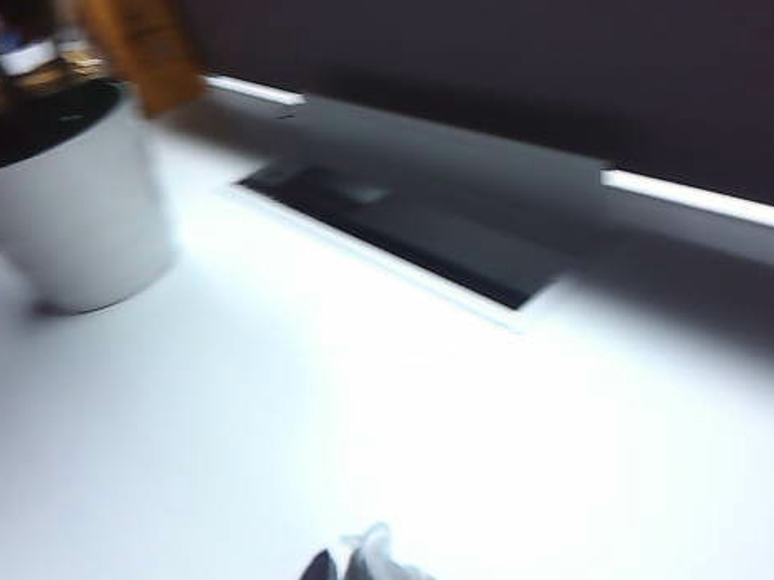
**Question:** Give the lateral move that would center the gripper on the white pot near column 62, row 209. In centimeters, please.
**Answer:** left: 21.7 cm

**Question:** By how much should the gripper move forward to bring its tips level with the white pot near column 62, row 209 (centimeters)?
**Answer:** 35.3 cm

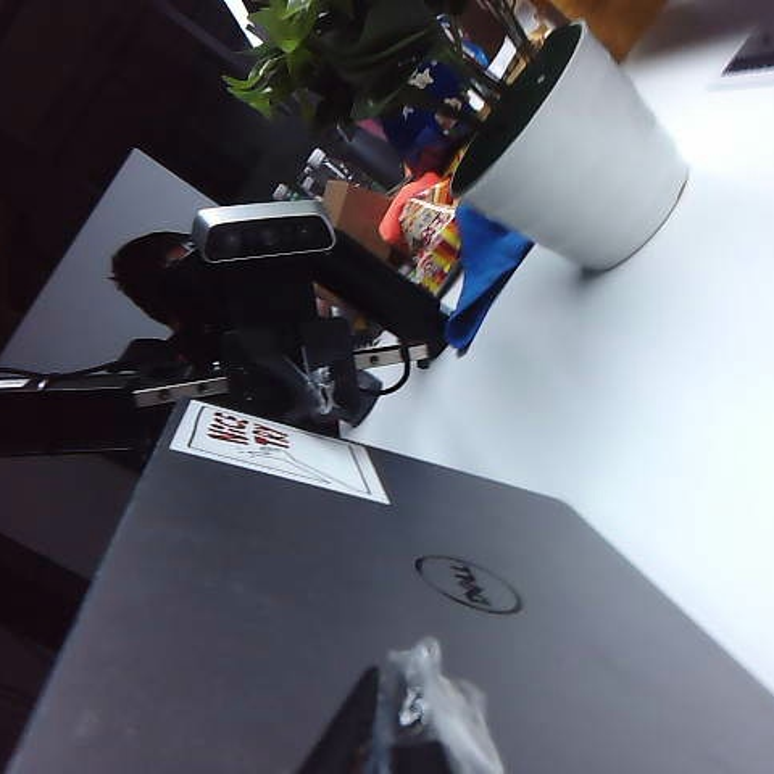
**Question:** Give the lateral move that would center the gripper on the pot near column 579, row 145. In centimeters, please.
**Answer:** right: 7.6 cm

**Question:** By how much should the gripper move forward to bring its tips level with the pot near column 579, row 145 (centimeters)?
**Answer:** 40.9 cm

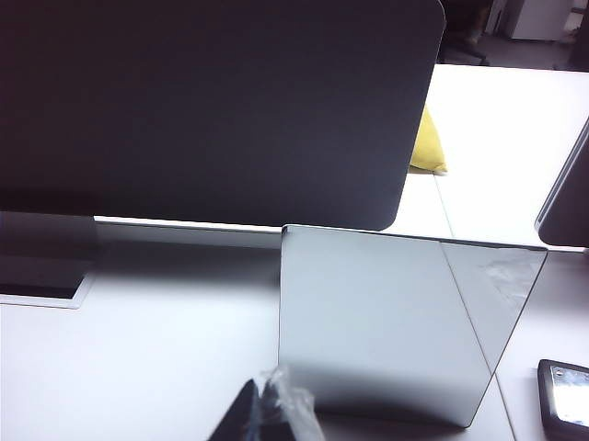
**Question:** Give the lateral move that would center the gripper on the silver folded stand near column 386, row 332. In centimeters, please.
**Answer:** right: 7.9 cm

**Question:** By how much should the gripper move forward to bring its tips level with the silver folded stand near column 386, row 332 (centimeters)?
**Answer:** 19.3 cm

